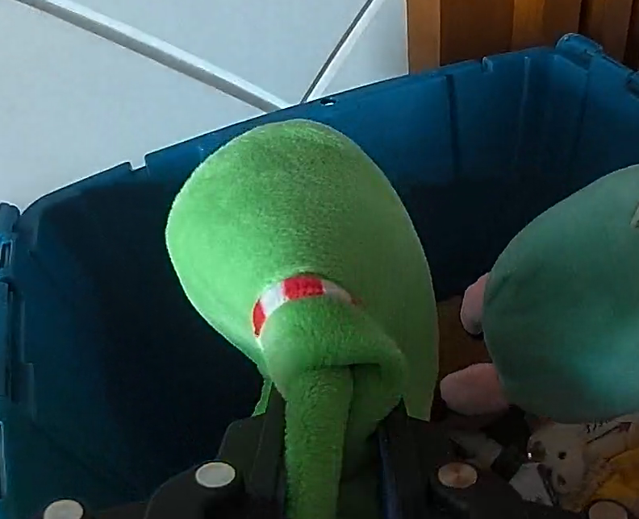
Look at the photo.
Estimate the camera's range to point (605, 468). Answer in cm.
29.4 cm

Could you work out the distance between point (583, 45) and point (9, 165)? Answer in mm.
524 mm

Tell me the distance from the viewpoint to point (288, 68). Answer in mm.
531 mm

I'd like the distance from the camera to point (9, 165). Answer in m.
0.431 m

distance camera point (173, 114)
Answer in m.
0.498 m

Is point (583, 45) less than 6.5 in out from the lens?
No

